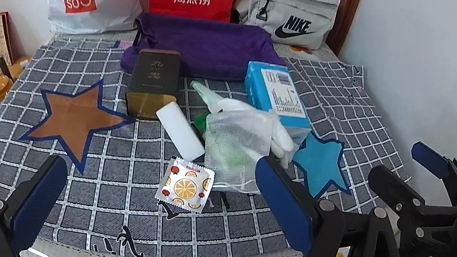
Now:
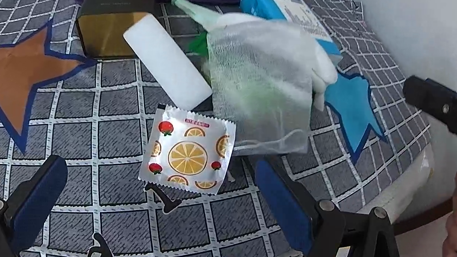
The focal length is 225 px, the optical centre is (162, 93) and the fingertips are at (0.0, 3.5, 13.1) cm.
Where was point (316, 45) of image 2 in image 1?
[278, 126]
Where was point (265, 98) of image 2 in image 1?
[236, 158]
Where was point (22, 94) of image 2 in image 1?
[81, 134]
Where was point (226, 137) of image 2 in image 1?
[209, 179]
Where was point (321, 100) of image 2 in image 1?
[285, 161]
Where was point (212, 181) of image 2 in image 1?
[198, 204]
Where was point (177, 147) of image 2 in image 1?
[180, 181]
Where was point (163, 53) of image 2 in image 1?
[179, 124]
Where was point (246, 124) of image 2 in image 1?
[222, 173]
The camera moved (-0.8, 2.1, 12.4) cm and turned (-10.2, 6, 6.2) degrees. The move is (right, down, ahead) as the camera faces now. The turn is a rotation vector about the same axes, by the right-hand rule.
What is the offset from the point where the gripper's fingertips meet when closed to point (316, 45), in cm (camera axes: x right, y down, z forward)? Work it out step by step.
Same point in image 1: (278, 126)
Lens distortion: too large to triangulate
Depth ≈ 16.0 cm
Right of the camera ≈ 13.5 cm
Down from the camera ≈ -4.2 cm
Offset = (right, down, depth) − fingertips = (13.5, -4.2, 16.0) − (0.0, 3.5, 13.1) = (13.5, -7.7, 2.9) cm
Is that point where the fingertips would close? no
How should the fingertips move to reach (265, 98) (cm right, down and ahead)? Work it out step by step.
Same point in image 1: (236, 158)
Lens distortion: small
Corrected for the turn = (236, 158) rotated by (10.2, -6, -6.2) degrees = (213, 109)
Shift in x = 213 − 265 = -52 px
Pixels from centre = 213 − 162 = 51 px
Depth = (focal length × move right − pixels from centre × move ahead) / shift = (225 × (-0.8) − 51 × 12.4) / (-52) = (-180 − 632.4) / (-52) = -812.4 / (-52) = 15.6 cm
Right of the camera ≈ 7.7 cm
Down from the camera ≈ 0.4 cm
Offset = (right, down, depth) − fingertips = (7.7, 0.4, 15.6) − (0.0, 3.5, 13.1) = (7.7, -3.1, 2.5) cm
Is that point where the fingertips would close? no
